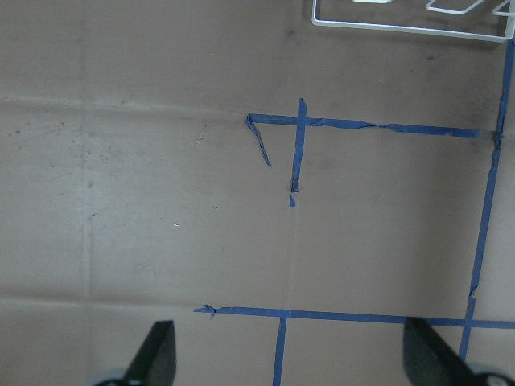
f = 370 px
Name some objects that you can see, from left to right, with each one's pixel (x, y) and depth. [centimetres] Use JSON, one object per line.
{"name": "blue tape", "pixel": [251, 119], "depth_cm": 44.1}
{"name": "blue tape", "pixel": [281, 336], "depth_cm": 48.2}
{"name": "blue tape", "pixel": [302, 108], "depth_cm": 44.0}
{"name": "blue tape", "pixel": [475, 323], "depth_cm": 48.7}

